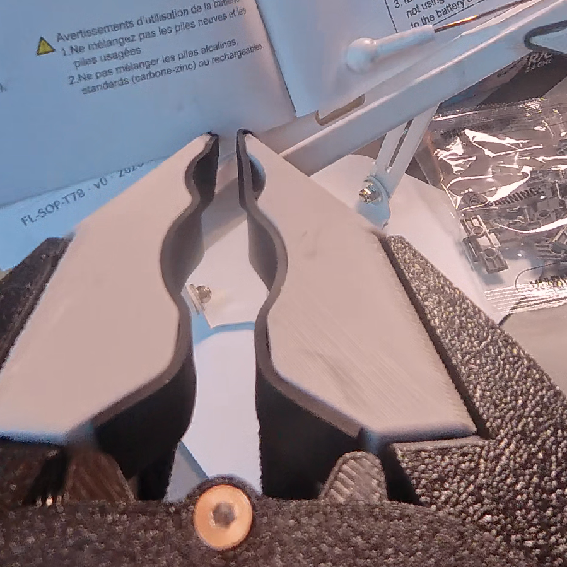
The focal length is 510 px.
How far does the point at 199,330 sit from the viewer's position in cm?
29.4

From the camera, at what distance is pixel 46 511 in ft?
0.18

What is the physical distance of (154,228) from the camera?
0.314ft

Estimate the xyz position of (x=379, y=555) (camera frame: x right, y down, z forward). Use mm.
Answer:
(9, 25, 56)

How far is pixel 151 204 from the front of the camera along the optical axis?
0.10 m

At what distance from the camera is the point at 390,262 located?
0.310ft

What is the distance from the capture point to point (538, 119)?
1.160 ft

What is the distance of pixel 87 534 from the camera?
54mm

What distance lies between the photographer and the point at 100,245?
3.62 inches

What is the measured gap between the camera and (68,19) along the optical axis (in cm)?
11.1

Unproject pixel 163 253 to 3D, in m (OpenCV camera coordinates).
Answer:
(-0.022, -0.007, 0.092)

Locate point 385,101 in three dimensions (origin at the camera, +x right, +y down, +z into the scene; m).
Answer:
(0.032, -0.059, 0.156)
